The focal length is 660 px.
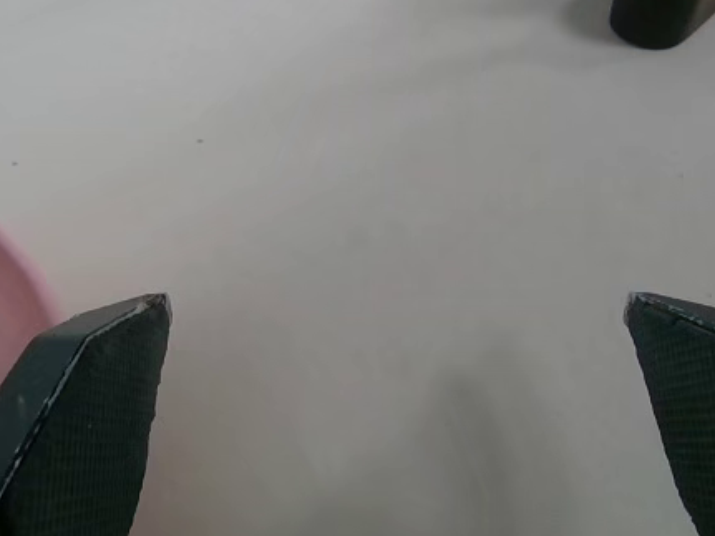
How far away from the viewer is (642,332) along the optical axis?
9.7cm

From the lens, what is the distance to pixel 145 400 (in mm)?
90

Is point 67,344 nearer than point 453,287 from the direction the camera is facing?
Yes

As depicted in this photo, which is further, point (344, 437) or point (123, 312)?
point (344, 437)

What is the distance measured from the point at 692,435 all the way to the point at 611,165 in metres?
0.094

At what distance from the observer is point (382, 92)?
18.6 centimetres

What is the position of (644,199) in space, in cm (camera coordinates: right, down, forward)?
(6.8, -1.6, 15.6)

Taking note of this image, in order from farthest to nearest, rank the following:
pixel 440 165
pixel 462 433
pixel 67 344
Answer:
1. pixel 440 165
2. pixel 462 433
3. pixel 67 344

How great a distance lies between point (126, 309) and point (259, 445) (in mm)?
50

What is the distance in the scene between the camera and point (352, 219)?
0.530ft

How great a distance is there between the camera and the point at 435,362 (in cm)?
13.8

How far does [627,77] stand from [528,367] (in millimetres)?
95

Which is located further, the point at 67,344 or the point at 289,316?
the point at 289,316

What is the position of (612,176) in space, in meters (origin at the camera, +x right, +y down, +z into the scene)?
(0.062, -0.022, 0.161)

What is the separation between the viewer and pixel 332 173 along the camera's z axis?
0.559ft

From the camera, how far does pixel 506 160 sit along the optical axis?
16.7cm

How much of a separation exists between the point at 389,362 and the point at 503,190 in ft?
0.177

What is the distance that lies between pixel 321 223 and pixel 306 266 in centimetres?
1.3

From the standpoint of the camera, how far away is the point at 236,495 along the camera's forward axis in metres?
0.122

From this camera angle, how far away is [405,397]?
134 mm

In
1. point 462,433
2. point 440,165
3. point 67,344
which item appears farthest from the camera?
point 440,165

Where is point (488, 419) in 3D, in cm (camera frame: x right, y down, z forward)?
(2.6, 3.0, 13.0)

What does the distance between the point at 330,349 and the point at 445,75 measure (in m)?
0.091
